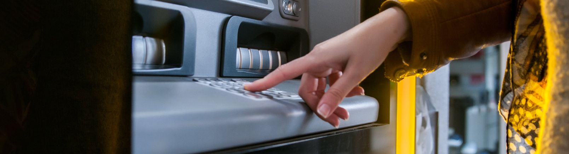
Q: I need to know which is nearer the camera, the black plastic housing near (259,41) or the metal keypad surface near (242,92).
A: the metal keypad surface
